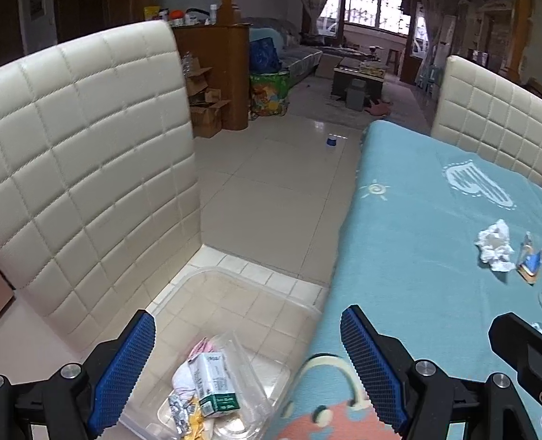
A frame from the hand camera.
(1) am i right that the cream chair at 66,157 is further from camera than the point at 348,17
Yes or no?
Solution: no
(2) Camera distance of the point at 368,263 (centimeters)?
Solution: That's 26.9 centimeters.
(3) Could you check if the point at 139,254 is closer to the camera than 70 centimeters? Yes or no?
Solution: yes
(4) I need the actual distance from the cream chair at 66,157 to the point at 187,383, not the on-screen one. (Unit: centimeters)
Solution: They're about 37.7 centimeters apart.
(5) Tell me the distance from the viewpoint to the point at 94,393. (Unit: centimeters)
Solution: Depth: 5.8 centimeters.
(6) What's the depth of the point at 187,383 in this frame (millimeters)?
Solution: It's about 396 millimeters away.
